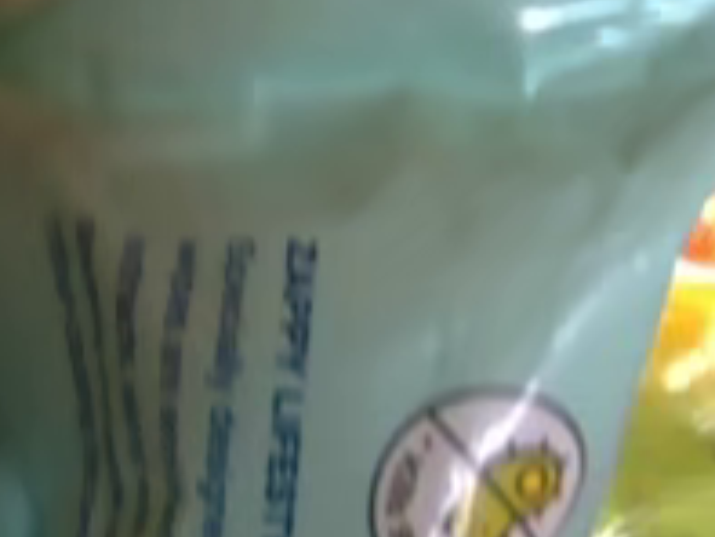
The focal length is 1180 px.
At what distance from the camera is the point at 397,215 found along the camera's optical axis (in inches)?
2.78

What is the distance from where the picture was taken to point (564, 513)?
0.240 ft

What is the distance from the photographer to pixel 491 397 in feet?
0.23

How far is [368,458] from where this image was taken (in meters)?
0.07

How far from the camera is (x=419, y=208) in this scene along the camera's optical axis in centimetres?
7.1

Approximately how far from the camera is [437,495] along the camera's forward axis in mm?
69

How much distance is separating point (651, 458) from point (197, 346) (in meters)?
0.16

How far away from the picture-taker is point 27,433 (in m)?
0.07

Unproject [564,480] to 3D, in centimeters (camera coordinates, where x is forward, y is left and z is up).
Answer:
(7.3, -1.2, -1.3)

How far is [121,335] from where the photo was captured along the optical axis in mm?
70

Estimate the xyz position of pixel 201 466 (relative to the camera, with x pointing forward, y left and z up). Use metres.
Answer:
(0.068, 0.009, -0.012)

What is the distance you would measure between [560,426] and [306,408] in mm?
15

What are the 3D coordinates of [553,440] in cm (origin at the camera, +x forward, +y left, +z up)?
(7.2, -1.1, -1.0)

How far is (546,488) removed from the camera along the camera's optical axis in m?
0.07
